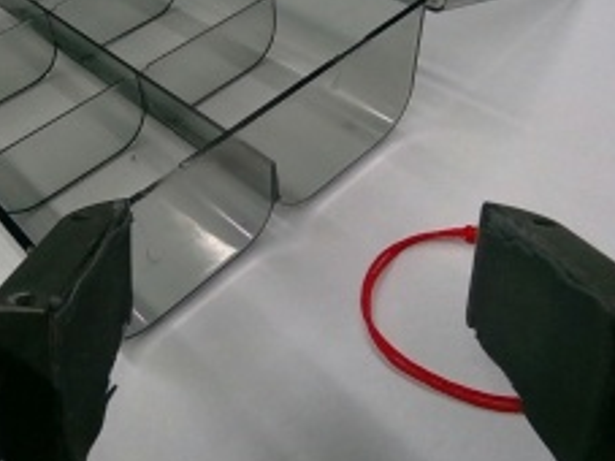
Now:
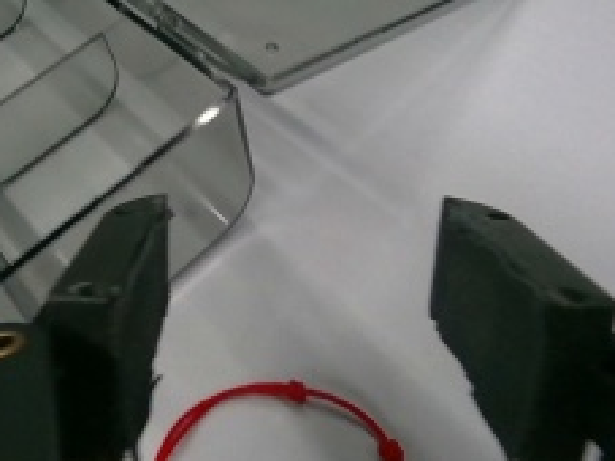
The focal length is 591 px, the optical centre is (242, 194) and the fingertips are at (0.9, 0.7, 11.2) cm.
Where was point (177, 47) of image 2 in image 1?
out of view
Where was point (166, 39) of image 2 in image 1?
out of view
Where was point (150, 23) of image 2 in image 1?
out of view
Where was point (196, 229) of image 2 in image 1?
[355, 136]
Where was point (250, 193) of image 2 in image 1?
[407, 103]
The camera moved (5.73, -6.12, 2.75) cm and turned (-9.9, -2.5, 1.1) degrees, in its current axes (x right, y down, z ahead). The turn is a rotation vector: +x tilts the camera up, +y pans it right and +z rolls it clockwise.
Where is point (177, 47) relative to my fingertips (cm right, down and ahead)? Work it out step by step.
Match in image 1: out of view, so can't triangulate
Depth by eye ≈ 12.9 cm
Right of the camera = (x - centre x) · depth / focal length = (177 - 242) · 12.9 / 591 = -1.4 cm
Down from the camera = (y - centre y) · depth / focal length = (47 - 194) · 12.9 / 591 = -3.2 cm
From the fingertips = (right, down, depth) - fingertips = (-1.4, -3.2, 12.9) - (0.9, 0.7, 11.2) = (-2.3, -3.9, 1.7) cm
Would the fingertips close on that exact spot? no
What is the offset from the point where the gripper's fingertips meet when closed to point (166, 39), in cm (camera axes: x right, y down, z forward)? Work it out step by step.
Match in image 1: out of view, so can't triangulate
Depth by eye ≈ 13.1 cm
Right of the camera = (x - centre x) · depth / focal length = (166 - 242) · 13.1 / 591 = -1.7 cm
Down from the camera = (y - centre y) · depth / focal length = (39 - 194) · 13.1 / 591 = -3.4 cm
From the fingertips = (right, down, depth) - fingertips = (-1.7, -3.4, 13.1) - (0.9, 0.7, 11.2) = (-2.6, -4.1, 1.9) cm
Would the fingertips close on that exact spot? no
